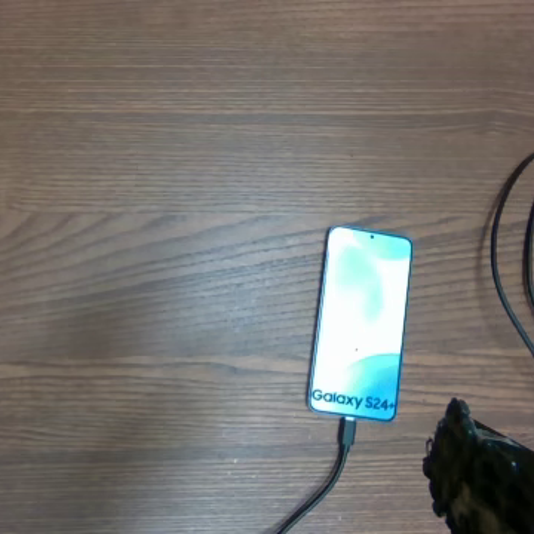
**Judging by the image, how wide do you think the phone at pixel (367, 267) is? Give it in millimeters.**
74 mm.

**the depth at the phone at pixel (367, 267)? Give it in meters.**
0.413 m.

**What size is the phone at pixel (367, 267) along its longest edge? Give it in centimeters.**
15.8 cm.

